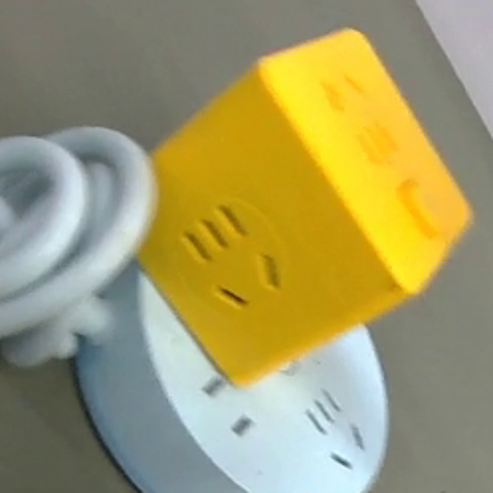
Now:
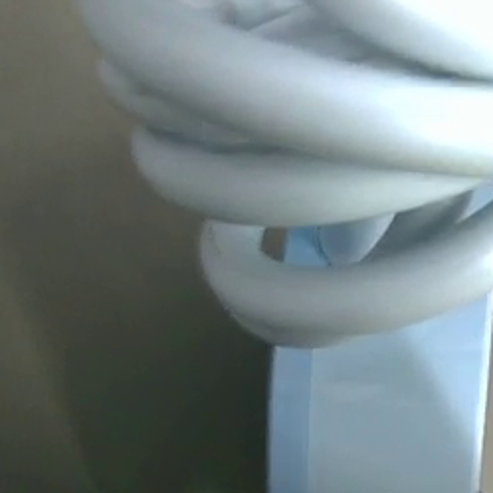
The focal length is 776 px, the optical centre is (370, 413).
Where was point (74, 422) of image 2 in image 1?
out of view
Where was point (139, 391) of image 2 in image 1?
hidden
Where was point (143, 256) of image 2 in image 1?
hidden
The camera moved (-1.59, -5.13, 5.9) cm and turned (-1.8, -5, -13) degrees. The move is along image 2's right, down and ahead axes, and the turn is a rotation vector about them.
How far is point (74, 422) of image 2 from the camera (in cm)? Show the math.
Same point in image 1: out of view, so can't triangulate
Estimated depth ≈ 13.6 cm
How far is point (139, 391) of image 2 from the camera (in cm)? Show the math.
Same point in image 1: hidden, so can't triangulate
Estimated depth ≈ 14.8 cm
